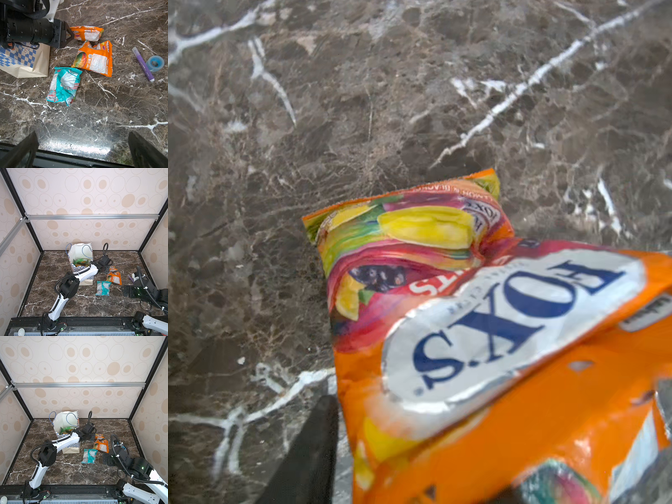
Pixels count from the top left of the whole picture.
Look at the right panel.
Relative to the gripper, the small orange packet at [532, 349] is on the right.
